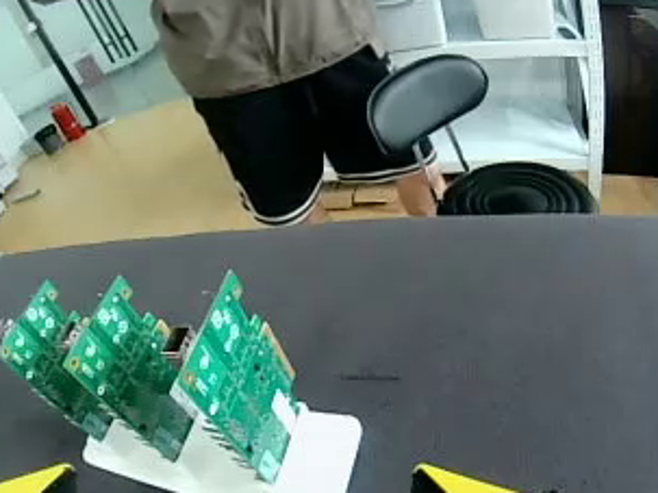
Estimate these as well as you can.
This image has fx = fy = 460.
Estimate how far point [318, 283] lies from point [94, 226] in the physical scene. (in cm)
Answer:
Approx. 233.7 cm
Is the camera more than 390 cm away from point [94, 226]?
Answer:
Nope
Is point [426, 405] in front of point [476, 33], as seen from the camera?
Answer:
Yep
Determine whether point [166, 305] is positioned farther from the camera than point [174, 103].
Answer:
Nope
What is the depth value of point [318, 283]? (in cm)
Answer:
Approx. 40.9 cm
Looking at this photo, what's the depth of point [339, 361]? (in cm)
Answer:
Approx. 33.6 cm
